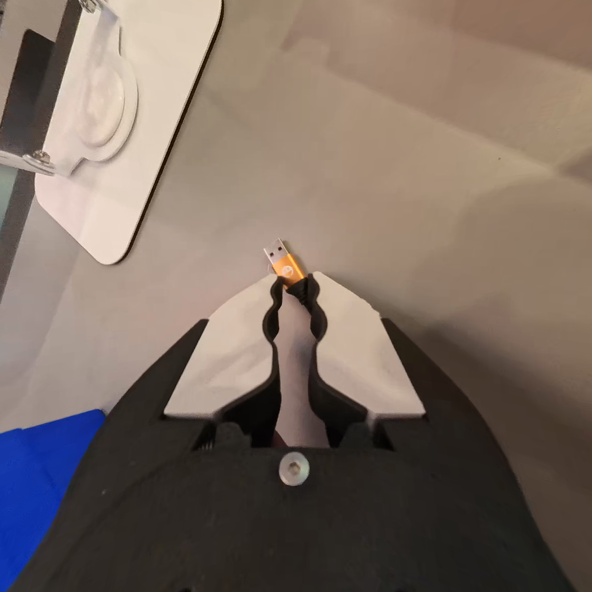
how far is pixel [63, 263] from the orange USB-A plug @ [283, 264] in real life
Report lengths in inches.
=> Approximately 9.8in
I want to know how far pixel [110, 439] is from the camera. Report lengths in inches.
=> Approximately 2.3in
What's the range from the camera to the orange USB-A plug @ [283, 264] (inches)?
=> Approximately 5.7in
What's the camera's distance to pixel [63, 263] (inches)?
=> Approximately 9.8in
